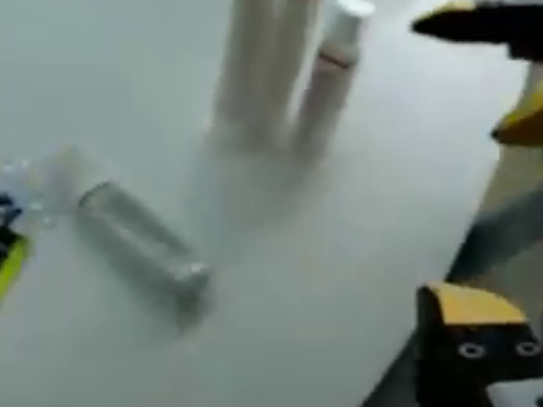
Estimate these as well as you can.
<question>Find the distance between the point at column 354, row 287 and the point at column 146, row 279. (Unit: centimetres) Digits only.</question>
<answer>12.9</answer>
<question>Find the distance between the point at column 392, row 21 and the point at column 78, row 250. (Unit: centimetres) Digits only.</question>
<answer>54.2</answer>
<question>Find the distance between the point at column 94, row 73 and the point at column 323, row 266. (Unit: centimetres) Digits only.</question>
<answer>25.4</answer>
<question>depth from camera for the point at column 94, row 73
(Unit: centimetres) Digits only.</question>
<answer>35.4</answer>
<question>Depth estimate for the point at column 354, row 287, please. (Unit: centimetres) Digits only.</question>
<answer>28.1</answer>
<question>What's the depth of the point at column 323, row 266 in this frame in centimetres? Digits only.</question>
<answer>28.6</answer>
